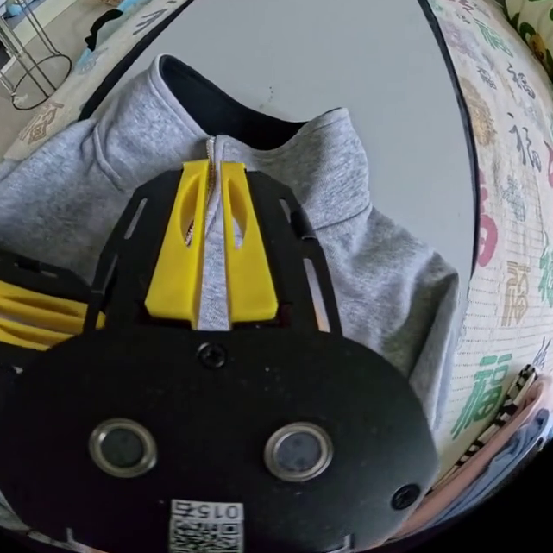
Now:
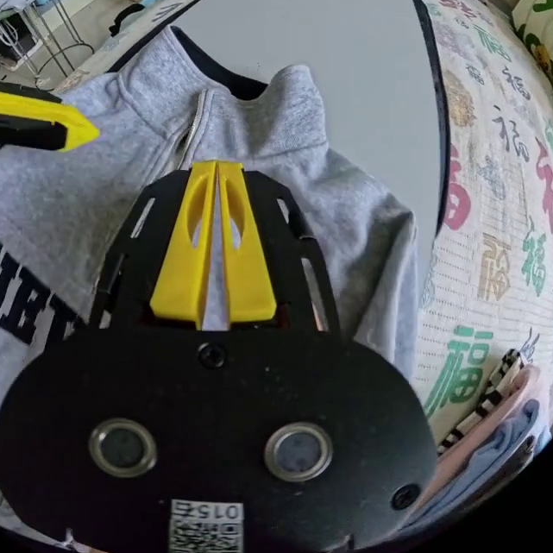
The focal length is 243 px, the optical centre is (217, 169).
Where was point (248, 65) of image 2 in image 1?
[258, 94]
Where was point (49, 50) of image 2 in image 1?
[23, 66]
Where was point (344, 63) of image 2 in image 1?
[367, 83]
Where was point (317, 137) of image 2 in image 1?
[361, 203]
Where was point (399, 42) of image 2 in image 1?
[415, 50]
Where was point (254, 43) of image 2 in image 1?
[260, 62]
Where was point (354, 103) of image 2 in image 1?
[385, 138]
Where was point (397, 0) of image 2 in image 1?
out of view
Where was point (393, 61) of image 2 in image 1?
[415, 76]
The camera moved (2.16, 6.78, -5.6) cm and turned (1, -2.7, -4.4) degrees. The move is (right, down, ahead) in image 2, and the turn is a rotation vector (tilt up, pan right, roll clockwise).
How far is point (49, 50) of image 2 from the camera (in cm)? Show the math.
In image 1: (23, 66)
Lens distortion: too large to triangulate
Estimated depth ≈ 131.1 cm
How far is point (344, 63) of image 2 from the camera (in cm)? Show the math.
In image 1: (367, 83)
Lens distortion: too large to triangulate
Estimated depth ≈ 31.1 cm
